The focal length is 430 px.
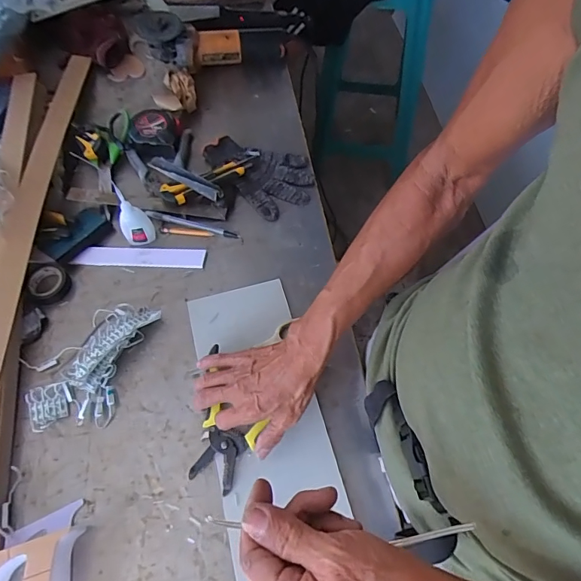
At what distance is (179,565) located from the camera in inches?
18.21

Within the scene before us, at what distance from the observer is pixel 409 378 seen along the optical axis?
352 millimetres

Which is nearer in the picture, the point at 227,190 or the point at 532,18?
the point at 532,18

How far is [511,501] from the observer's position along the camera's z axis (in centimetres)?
27.3

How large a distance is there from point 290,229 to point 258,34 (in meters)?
0.431

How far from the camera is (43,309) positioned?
60.6cm

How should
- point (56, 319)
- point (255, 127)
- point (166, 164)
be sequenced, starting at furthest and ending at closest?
1. point (255, 127)
2. point (166, 164)
3. point (56, 319)

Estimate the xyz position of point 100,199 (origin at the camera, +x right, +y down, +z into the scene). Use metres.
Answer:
(-0.303, -0.145, 0.680)

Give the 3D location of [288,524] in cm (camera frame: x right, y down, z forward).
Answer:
(-0.1, 14.5, 26.4)

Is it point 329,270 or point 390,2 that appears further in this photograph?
point 390,2

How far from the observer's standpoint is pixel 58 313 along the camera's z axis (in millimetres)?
608

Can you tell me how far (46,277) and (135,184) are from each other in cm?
20.3

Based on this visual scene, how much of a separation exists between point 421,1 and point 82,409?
4.286 feet

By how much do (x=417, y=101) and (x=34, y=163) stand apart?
4.181 feet

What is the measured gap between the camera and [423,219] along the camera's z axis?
42.7 cm

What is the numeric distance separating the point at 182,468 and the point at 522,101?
1.633ft

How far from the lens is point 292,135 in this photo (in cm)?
76.0

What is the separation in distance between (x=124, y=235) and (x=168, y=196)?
9.2cm

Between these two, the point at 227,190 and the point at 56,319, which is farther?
the point at 227,190

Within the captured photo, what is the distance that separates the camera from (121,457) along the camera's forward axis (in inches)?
20.29

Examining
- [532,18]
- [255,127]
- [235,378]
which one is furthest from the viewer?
[255,127]

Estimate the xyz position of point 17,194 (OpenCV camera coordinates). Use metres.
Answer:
(-0.402, -0.141, 0.628)

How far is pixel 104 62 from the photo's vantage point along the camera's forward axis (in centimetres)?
82.6
